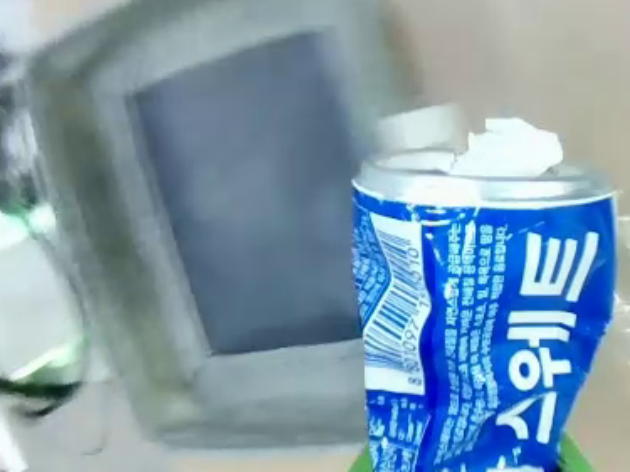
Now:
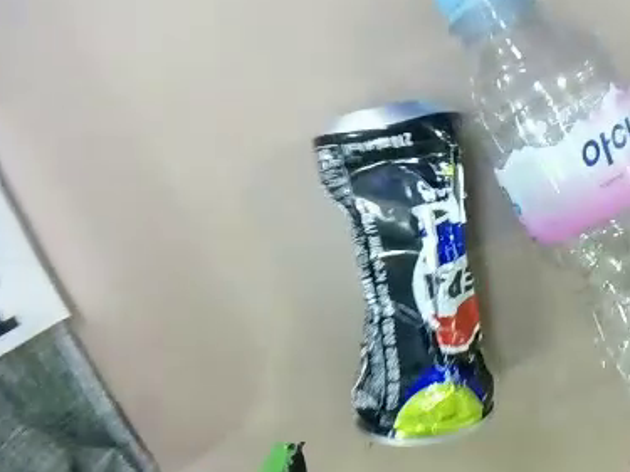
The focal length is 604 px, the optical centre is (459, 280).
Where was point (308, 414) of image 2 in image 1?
out of view
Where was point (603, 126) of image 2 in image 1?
out of view
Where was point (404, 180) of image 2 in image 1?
out of view
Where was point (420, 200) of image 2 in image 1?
out of view
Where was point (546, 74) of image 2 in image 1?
out of view
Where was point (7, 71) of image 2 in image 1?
out of view
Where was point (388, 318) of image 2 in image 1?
out of view
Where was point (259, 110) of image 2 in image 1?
out of view
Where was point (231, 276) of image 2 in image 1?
out of view
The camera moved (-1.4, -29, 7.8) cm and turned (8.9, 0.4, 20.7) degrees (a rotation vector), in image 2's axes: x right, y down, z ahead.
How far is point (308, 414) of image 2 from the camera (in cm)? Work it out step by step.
Same point in image 1: out of view, so can't triangulate
Depth ≈ 24.9 cm
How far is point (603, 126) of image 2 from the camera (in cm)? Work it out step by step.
Same point in image 1: out of view, so can't triangulate
Depth ≈ 17.2 cm
